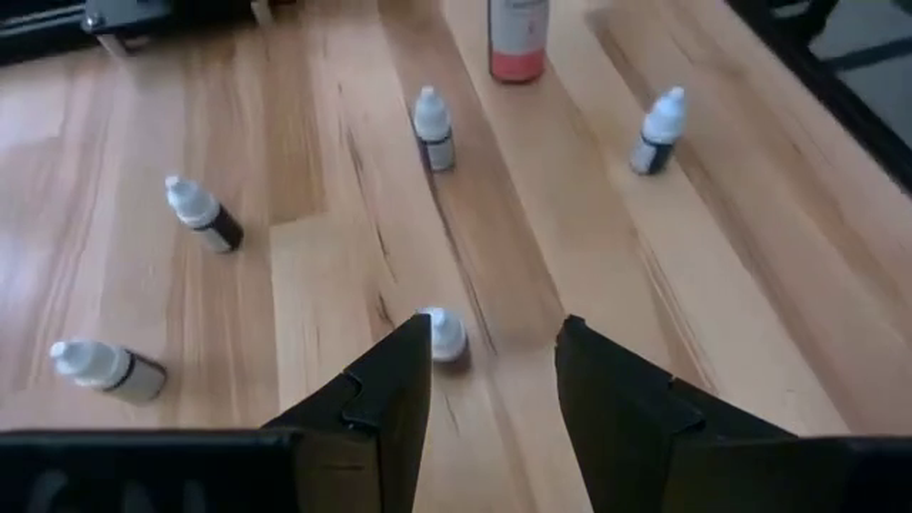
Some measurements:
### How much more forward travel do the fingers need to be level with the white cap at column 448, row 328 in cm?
6.0 cm

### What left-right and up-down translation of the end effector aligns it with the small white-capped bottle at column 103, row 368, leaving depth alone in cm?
14.9 cm left, then 4.4 cm down

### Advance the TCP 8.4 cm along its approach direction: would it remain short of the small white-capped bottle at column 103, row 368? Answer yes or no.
no

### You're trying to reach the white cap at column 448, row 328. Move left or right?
left

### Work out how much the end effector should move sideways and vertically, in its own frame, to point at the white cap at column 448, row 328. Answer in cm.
1.5 cm left, then 2.9 cm down

